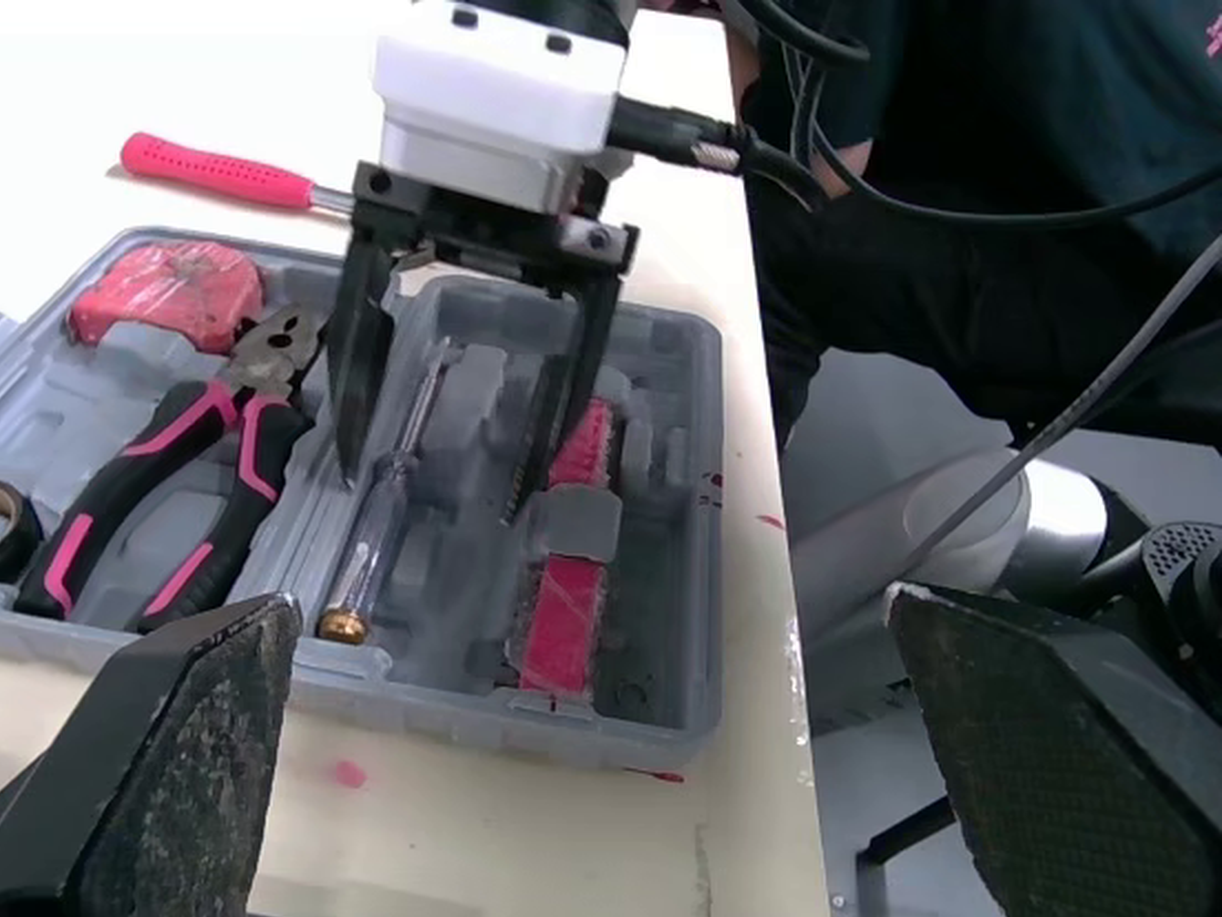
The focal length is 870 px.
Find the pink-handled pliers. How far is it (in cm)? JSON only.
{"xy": [251, 492], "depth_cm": 25.2}
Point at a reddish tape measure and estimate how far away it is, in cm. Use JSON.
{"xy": [162, 295], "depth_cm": 31.6}
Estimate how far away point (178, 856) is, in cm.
6.7
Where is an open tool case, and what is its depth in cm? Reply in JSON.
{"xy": [450, 705], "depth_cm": 20.9}
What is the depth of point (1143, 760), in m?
0.063
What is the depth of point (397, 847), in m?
0.200
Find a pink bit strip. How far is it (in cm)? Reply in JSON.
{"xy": [567, 563], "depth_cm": 24.5}
